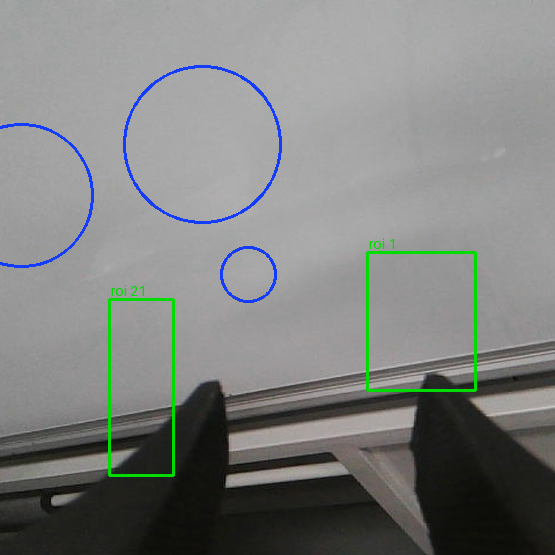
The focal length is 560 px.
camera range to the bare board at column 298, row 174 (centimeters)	23
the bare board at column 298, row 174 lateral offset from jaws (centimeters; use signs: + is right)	-1
